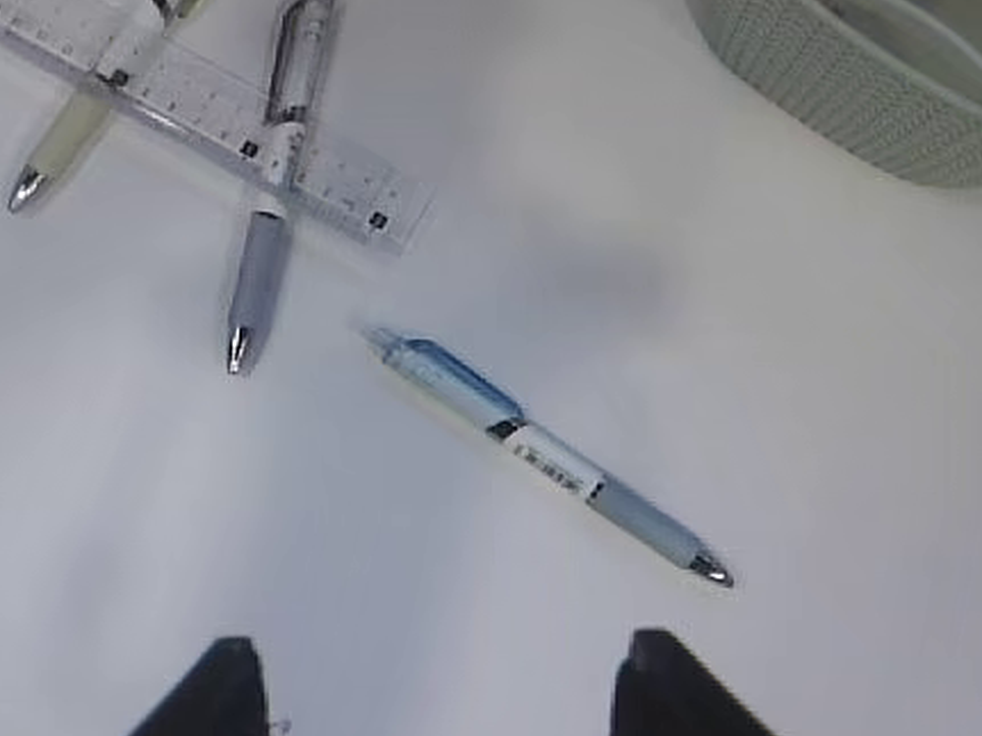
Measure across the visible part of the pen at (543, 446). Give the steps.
True span ≈ 14.7 cm
Opposite edges: (373, 328), (732, 577)
Span in the image = √((732 − 373)² + (577 − 328)²) = 437 px
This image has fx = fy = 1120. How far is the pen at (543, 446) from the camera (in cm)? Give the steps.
Depth = focal length × true span / span in the image = 1120 × 14.7 / 437 = 37.7 cm
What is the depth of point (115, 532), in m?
0.37
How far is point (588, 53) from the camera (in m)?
0.40
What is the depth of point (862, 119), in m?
0.36
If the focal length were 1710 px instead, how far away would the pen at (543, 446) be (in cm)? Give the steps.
Depth = focal length × true span / span in the image = 1710 × 14.7 / 437 = 57.5 cm
